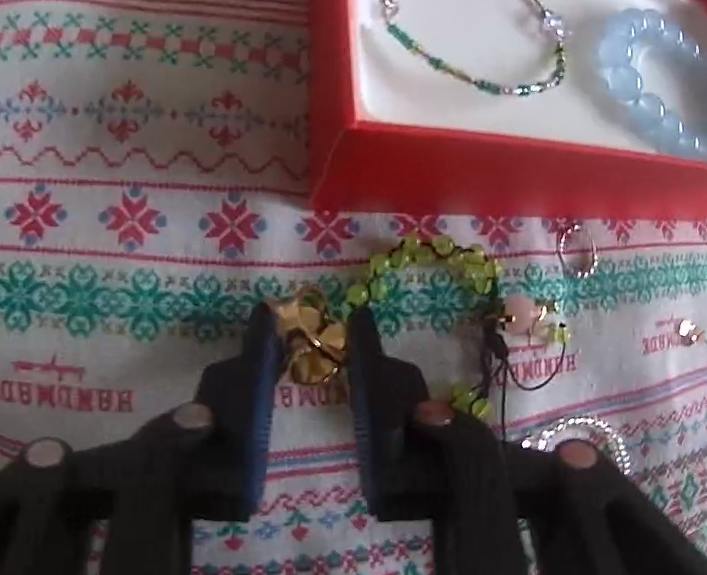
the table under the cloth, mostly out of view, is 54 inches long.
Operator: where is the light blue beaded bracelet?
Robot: it's in the red box, next to a thinner beaded strand.
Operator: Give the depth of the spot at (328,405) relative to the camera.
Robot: 13.3 cm
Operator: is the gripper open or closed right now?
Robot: it's partly open, with a gap between the two fingers.
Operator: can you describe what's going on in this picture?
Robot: a dark two-fingered gripper is over a patterned cloth with jewelry scattered on it, and a shiny gold piece sits between its fingertips. there's a green beaded bracelet and some silver loops nearby. a red box with a white inside holds more beaded jewelry at the top right.
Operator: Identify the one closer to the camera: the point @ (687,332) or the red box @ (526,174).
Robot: the red box
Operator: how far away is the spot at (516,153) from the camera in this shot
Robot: 9.9 cm
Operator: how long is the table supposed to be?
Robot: 54 inches
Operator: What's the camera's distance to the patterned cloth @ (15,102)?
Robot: 10.9 cm
